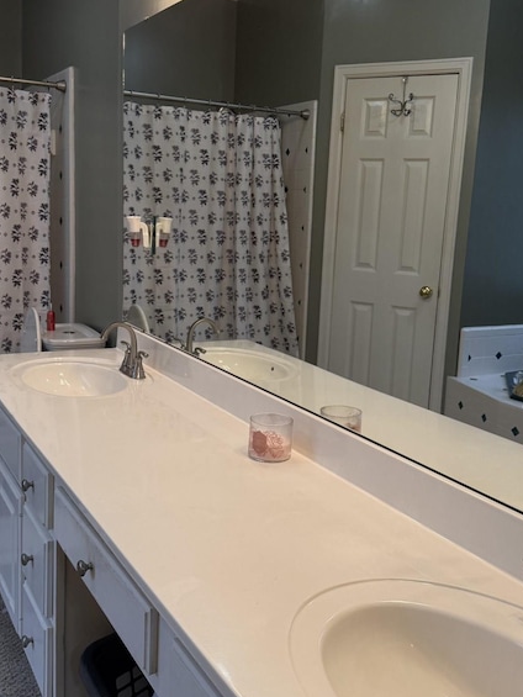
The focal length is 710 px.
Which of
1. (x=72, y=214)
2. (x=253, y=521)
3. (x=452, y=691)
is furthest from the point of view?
(x=72, y=214)

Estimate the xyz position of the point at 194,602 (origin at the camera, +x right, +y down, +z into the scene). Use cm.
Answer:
(-10, 36, 103)

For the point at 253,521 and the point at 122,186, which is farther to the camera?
the point at 122,186

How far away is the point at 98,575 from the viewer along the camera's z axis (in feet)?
4.30

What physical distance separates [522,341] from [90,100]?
7.50 ft

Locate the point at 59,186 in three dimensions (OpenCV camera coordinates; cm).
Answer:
(-97, -77, 339)

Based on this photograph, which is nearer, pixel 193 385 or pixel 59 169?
pixel 193 385

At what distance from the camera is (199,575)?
1104 mm

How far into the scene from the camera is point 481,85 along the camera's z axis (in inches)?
47.6

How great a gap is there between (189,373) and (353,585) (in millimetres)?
1205

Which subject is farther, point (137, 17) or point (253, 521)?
point (137, 17)

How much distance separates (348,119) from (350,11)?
8.5 inches

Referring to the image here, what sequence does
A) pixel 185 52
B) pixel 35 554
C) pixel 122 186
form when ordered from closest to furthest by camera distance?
pixel 35 554 < pixel 185 52 < pixel 122 186

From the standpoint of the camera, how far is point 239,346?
1987 mm

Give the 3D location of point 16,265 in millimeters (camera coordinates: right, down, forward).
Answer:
(-1144, -387, 3319)

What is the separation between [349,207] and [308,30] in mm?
436

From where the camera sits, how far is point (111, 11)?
2.66m

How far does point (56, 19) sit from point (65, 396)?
2110 millimetres

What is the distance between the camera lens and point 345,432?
1536 mm

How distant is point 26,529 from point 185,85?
1.34 metres

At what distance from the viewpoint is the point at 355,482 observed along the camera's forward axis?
1.49m

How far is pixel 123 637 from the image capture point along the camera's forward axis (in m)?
1.18

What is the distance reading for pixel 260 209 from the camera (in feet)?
6.08
